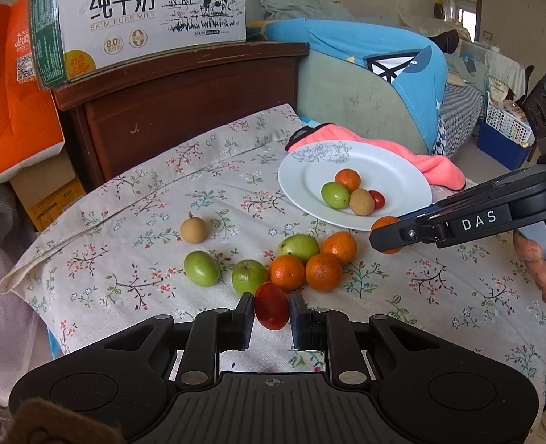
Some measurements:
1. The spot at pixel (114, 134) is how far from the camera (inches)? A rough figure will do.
12 in
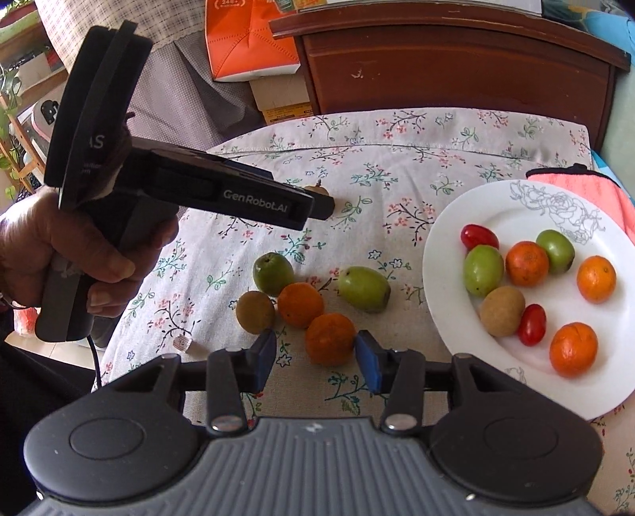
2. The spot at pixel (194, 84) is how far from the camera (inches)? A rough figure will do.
17 in
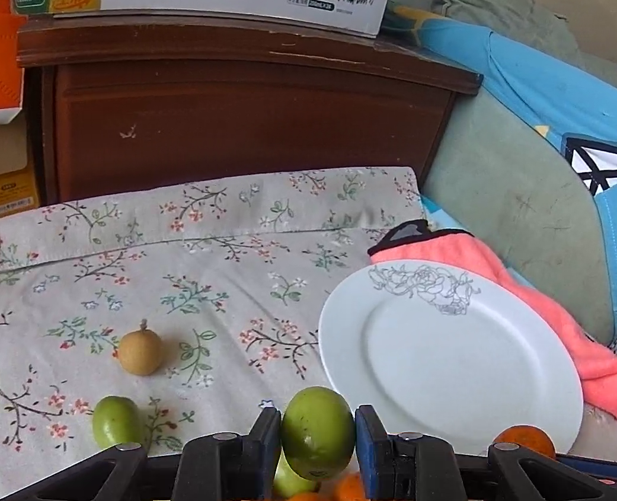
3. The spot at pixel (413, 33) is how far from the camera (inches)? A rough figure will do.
22 in
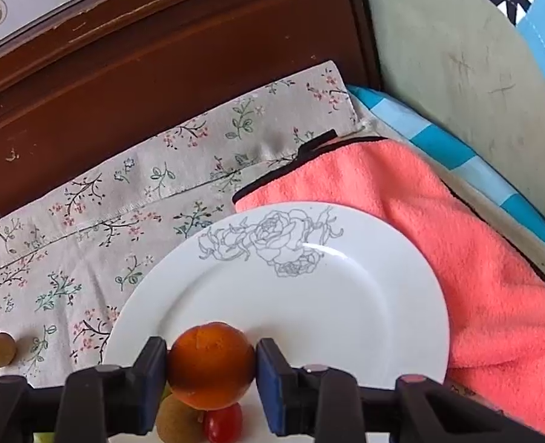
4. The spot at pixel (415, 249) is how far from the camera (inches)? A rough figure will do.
10 in
